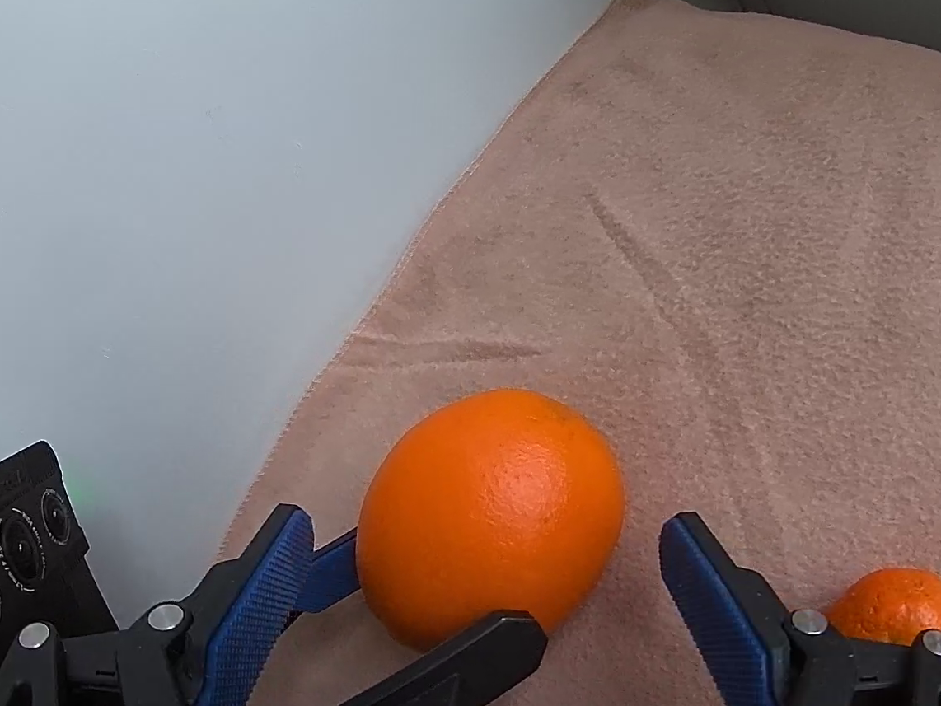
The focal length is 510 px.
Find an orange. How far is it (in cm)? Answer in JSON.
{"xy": [497, 500], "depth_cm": 10.6}
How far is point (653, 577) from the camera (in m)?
0.123
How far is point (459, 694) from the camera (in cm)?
8.4
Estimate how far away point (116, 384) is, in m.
0.164
